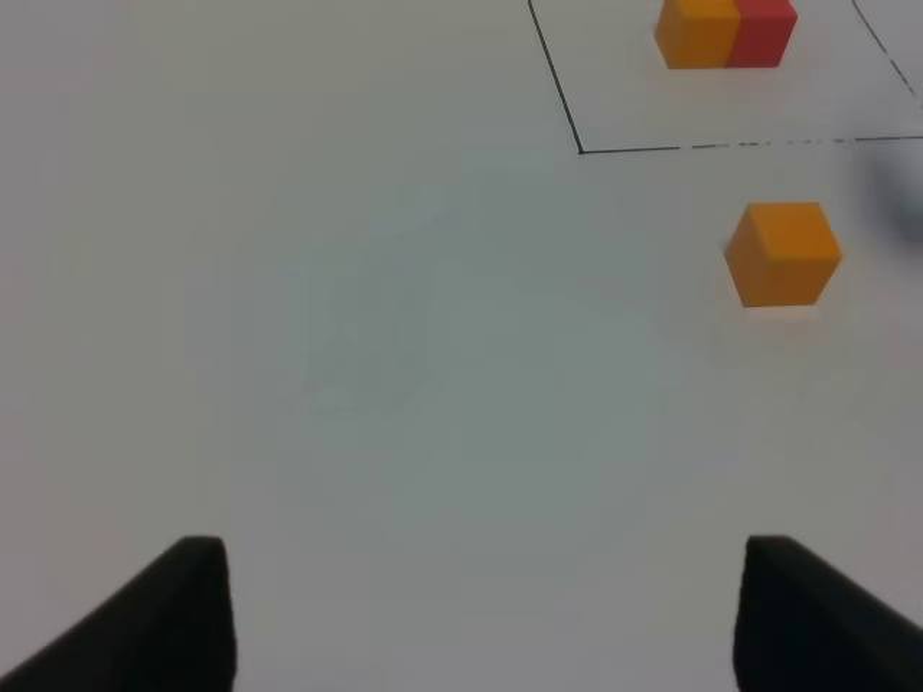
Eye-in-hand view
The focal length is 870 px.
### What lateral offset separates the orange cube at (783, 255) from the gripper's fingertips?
Right: 16.1 centimetres

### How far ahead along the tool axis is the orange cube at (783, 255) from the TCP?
Approximately 33.5 centimetres

